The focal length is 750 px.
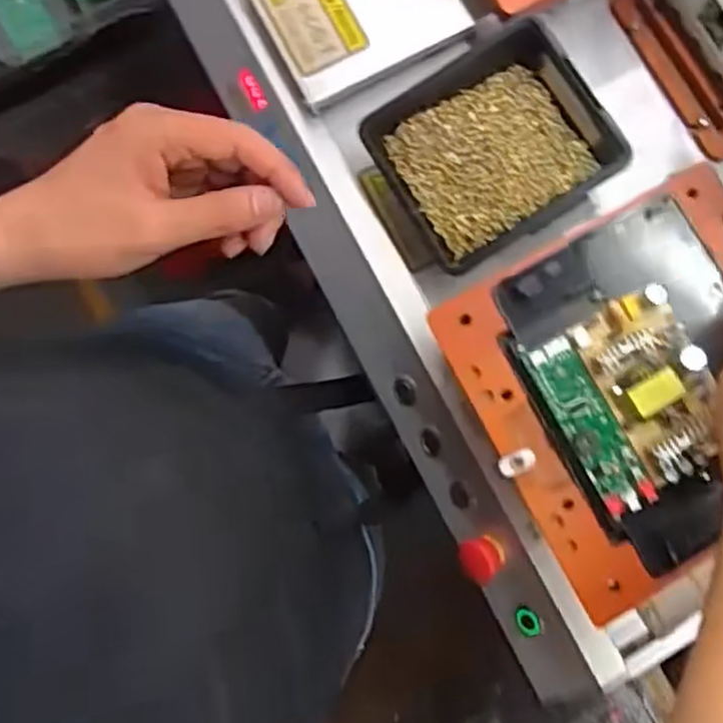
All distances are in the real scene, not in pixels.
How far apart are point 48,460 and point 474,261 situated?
0.252 meters

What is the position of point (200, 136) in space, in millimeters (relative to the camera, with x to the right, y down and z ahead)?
(-74, -108, 365)

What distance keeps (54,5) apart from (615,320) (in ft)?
2.354

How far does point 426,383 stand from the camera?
1.705 feet

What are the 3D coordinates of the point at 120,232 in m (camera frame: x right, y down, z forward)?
(-0.105, -0.060, 0.359)

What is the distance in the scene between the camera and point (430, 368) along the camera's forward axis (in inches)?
19.72

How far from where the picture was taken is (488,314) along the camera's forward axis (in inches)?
17.16

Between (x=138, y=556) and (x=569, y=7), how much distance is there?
1.446 feet

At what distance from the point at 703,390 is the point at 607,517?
89mm

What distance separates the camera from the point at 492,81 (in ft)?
1.560

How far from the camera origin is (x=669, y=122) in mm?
484

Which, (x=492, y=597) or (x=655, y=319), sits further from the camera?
(x=492, y=597)

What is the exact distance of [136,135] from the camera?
366mm

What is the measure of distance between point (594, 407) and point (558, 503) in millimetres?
58

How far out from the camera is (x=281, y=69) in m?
0.520

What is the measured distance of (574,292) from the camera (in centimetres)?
42.7

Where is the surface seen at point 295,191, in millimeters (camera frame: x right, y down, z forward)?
(-31, -86, 380)

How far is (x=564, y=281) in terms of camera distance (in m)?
0.428

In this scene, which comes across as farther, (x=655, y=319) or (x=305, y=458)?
(x=305, y=458)

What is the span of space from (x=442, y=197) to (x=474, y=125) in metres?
0.053
